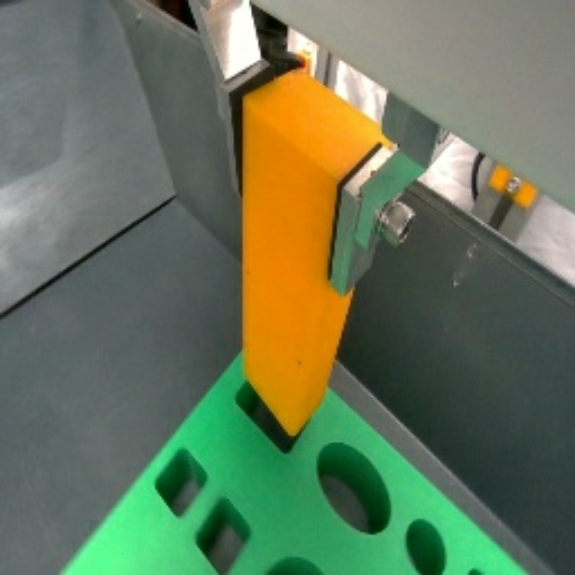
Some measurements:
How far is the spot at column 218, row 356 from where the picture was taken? 34.2 centimeters
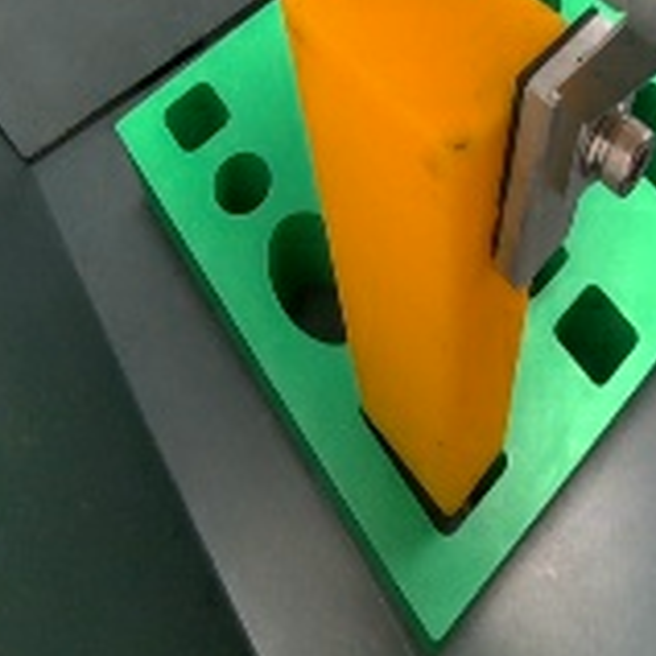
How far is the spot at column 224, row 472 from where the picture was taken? 30.5 centimeters
